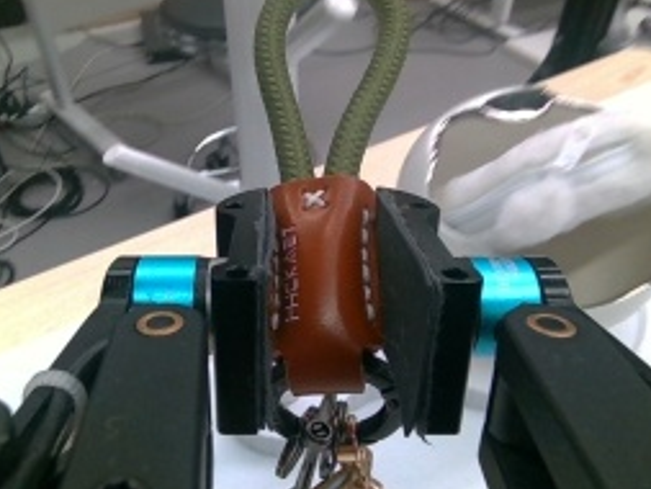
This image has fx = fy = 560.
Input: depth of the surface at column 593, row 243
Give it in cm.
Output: 27.7 centimeters.
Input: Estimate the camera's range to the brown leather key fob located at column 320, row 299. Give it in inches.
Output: 3.9 inches.
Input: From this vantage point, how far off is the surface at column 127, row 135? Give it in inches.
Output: 64.8 inches.
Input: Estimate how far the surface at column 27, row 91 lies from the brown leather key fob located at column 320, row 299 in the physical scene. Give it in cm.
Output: 199.3 centimeters.
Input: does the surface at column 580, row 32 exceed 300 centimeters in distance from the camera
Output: No.
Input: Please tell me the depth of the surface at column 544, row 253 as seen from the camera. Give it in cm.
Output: 26.6 centimeters.
